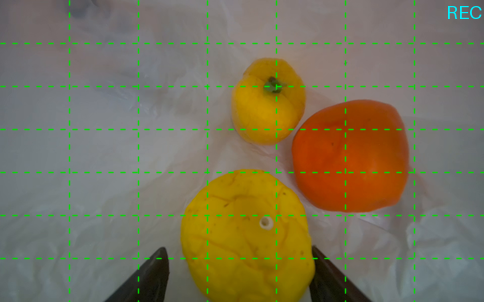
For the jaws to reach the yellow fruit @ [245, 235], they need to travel 0 cm to the right, 3 cm up and 1 cm back.
